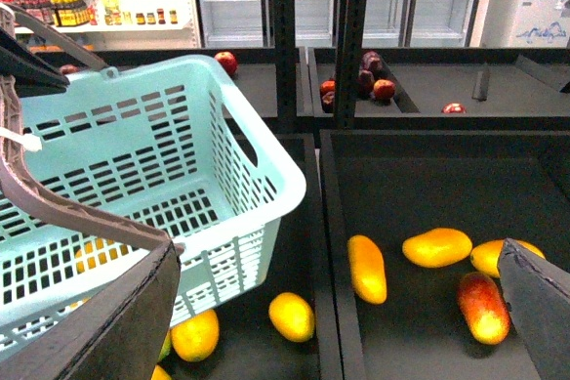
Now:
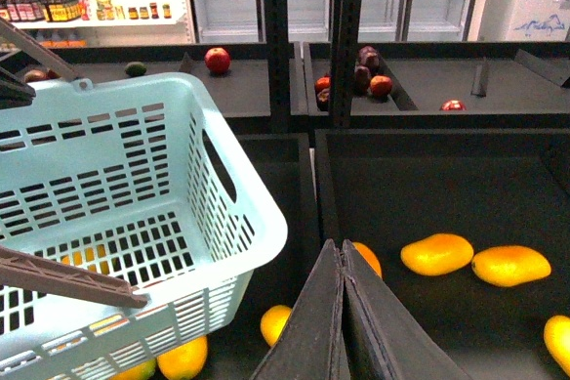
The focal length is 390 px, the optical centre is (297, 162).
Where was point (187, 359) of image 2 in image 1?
[201, 340]
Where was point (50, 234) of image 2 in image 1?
hidden
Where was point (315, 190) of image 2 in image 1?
[320, 187]
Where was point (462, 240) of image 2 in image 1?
[461, 234]
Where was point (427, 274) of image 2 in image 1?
[426, 266]
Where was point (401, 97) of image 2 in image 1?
[403, 100]
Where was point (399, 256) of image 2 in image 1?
[401, 249]
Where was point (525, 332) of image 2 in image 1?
hidden
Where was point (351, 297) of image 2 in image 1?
on the gripper
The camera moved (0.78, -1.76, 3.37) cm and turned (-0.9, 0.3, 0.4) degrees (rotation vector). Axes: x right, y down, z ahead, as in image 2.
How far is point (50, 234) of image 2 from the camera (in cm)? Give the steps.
In image 1: hidden, so can't triangulate
Depth ≈ 50.6 cm
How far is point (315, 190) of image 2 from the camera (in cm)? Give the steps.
In image 1: (320, 187)
Lens distortion: small
Corrected for the turn = (320, 187) rotated by (0.9, -0.3, -0.4) degrees = (318, 181)
Shift in y = 181 - 190 = -9 px, too small to triangulate
Depth ≈ 81.9 cm
